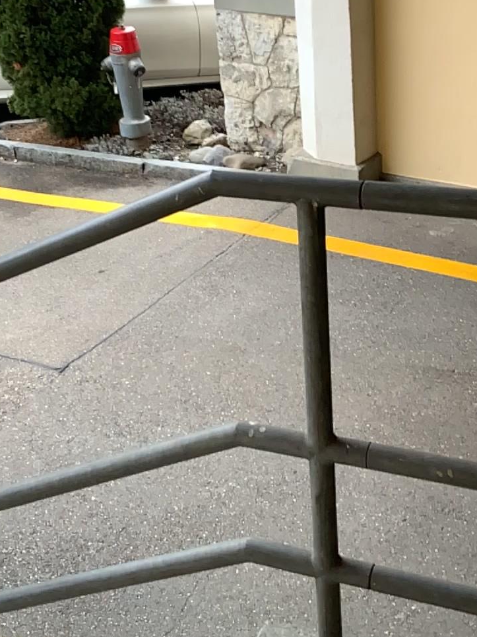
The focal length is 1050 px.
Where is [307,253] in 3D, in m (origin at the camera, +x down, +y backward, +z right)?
(-0.10, -1.55, 0.10)

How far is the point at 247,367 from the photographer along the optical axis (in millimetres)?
4630

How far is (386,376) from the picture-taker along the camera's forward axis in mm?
4470

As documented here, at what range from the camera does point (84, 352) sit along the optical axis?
15.9 ft

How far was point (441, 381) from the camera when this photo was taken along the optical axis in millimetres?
4381

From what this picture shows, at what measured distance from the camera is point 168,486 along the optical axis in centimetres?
389

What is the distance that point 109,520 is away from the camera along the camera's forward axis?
145 inches

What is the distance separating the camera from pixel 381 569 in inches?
70.6

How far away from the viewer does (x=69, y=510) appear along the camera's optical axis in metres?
3.72

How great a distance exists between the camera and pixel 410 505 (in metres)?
3.69
